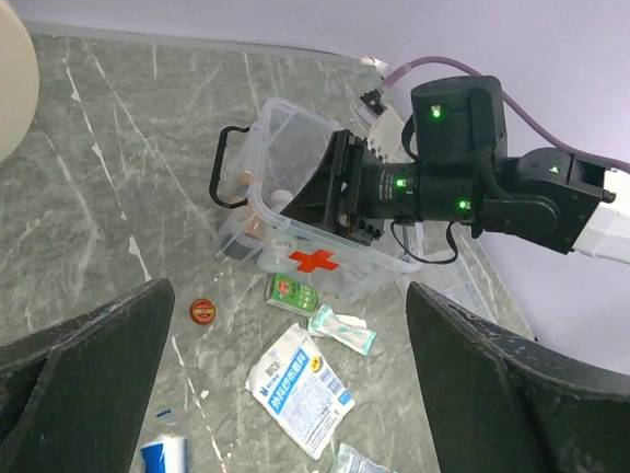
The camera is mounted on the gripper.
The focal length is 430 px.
farther-by point (293, 16) vs point (222, 136): 14.2 centimetres
distance point (222, 136) to point (526, 354): 51.3 centimetres
nearer the camera, point (353, 375) or point (526, 354): Point (526, 354)
